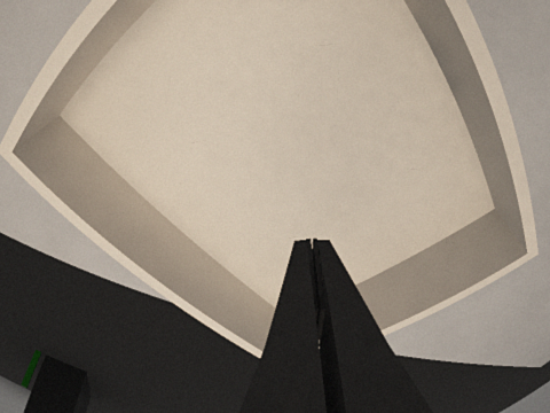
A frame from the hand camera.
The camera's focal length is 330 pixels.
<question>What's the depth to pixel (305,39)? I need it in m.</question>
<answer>~0.133 m</answer>
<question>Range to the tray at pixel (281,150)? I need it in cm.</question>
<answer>~16.5 cm</answer>
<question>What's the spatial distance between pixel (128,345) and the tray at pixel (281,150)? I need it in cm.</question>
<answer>~217.1 cm</answer>
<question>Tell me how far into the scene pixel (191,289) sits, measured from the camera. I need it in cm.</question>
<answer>~17.8 cm</answer>
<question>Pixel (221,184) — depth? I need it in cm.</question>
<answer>~17.7 cm</answer>
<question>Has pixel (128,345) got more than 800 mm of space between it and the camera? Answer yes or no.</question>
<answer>yes</answer>
